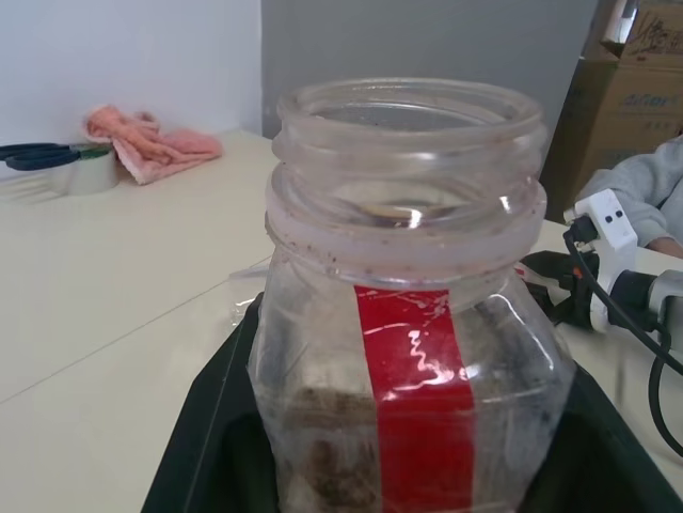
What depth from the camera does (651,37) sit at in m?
0.868

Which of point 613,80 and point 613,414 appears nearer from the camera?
point 613,414

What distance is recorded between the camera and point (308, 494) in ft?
0.211

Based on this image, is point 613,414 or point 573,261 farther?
point 573,261

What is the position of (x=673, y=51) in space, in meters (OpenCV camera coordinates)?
(0.704, -0.437, 0.877)

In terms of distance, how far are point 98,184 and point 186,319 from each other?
301mm

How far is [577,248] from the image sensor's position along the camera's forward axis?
0.333 metres

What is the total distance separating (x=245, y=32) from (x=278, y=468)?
883mm

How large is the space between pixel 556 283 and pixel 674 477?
0.162 meters

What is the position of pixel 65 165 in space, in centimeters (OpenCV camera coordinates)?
(-33.8, -11.4, 51.1)

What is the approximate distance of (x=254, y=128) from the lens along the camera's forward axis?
2.912ft

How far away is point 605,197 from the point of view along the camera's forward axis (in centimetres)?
31.1

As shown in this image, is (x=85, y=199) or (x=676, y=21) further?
(x=676, y=21)

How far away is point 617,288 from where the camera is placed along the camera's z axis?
0.312 metres

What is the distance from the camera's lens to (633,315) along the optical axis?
11.93 inches

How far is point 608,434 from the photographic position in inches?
2.39

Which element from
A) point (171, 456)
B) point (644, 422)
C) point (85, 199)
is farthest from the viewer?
point (85, 199)

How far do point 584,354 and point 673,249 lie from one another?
47.8 cm

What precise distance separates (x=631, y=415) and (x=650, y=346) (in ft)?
0.179

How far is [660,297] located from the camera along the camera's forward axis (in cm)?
29.1

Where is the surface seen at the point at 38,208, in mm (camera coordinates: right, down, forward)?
(-357, -58, 491)

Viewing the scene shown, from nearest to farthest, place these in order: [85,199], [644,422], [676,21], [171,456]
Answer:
[171,456] < [644,422] < [85,199] < [676,21]
